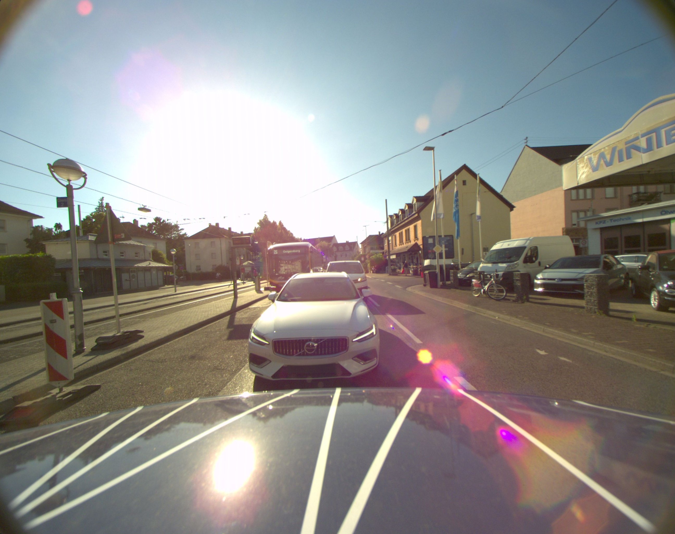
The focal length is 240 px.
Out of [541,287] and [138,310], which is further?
[138,310]

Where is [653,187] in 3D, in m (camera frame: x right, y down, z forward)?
(9.90, -2.57, 7.47)

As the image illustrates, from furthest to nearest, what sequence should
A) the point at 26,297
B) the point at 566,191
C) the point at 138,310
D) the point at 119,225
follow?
the point at 119,225 > the point at 26,297 > the point at 138,310 > the point at 566,191

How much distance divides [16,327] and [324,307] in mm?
13515

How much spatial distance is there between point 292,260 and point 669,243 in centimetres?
2086

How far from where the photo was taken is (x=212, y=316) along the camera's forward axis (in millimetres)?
8488

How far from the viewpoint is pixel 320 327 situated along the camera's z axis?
10.5ft

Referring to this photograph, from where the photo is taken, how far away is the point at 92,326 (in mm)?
8394

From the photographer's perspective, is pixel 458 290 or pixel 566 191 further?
pixel 458 290

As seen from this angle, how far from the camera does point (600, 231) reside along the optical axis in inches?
644

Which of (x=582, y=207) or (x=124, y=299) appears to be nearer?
(x=124, y=299)

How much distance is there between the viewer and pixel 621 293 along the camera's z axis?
30.1 ft

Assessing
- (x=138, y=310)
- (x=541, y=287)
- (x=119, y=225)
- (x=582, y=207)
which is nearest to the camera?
(x=541, y=287)

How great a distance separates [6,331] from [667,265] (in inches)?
826

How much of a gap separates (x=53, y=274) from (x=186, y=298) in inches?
588

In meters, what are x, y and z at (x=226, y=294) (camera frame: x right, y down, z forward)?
(-8.39, 1.84, 17.73)

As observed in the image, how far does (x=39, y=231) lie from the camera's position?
3059 cm

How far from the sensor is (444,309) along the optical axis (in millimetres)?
8993

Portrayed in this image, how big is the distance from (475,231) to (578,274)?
2282 centimetres

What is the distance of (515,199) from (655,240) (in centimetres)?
2245

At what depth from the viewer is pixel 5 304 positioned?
16827mm

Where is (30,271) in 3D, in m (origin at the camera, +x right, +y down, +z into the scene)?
(-24.30, 0.13, 18.65)

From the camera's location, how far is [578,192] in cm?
744
